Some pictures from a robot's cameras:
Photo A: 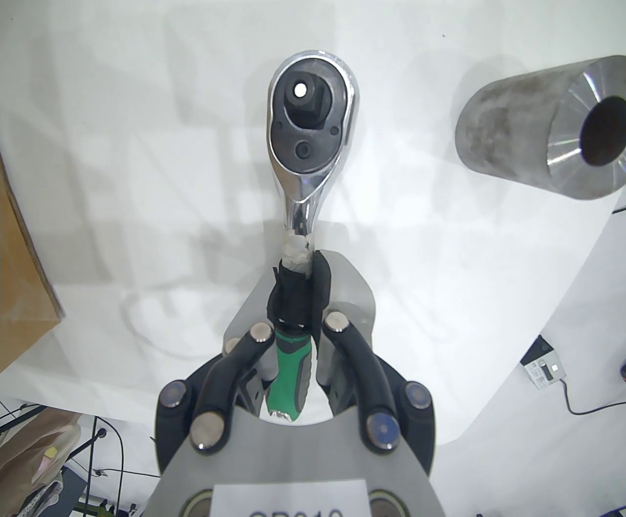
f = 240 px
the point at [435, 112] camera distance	0.097 meters
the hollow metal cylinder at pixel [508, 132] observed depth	0.070 meters
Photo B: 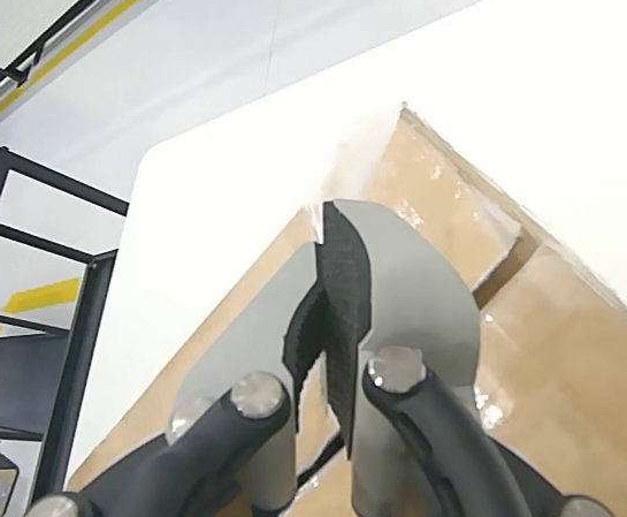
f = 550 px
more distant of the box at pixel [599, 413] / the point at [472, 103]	the point at [472, 103]
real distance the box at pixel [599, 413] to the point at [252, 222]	0.463 meters
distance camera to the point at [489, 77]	0.434 meters
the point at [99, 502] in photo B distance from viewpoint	0.079 meters
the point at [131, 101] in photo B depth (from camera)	2.157 meters
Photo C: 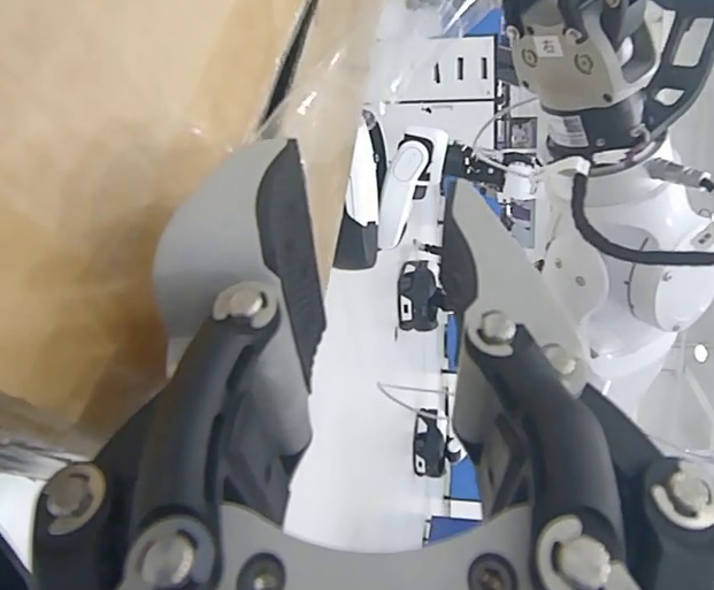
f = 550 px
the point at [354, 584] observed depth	0.063 meters
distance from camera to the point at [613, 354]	0.361 meters
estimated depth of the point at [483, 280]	0.100 meters
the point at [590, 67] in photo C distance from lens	0.258 meters
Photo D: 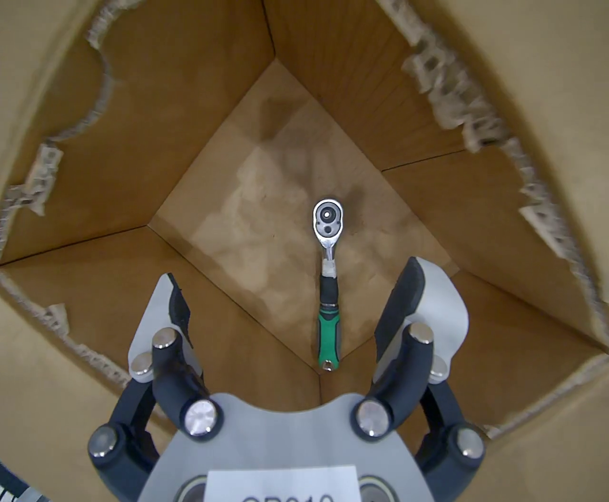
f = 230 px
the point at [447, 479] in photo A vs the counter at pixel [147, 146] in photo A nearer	the counter at pixel [147, 146] in photo A
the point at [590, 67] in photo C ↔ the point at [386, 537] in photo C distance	4.512 meters
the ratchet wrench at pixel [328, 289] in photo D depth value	0.253 meters
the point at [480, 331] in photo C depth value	0.090 meters
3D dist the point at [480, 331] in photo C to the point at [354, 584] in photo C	0.042 meters
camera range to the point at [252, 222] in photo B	0.591 meters
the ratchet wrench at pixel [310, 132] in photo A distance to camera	0.075 meters
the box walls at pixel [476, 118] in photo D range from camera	0.087 meters
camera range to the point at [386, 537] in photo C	4.362 meters
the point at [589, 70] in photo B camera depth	0.375 meters
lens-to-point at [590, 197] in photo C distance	0.304 meters
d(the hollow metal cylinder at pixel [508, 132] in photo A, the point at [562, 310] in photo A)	1.296 meters
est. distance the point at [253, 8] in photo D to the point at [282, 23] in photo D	0.021 meters
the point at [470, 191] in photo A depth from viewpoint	0.112 meters
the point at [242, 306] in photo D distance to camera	0.284 meters
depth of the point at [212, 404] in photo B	0.085 meters
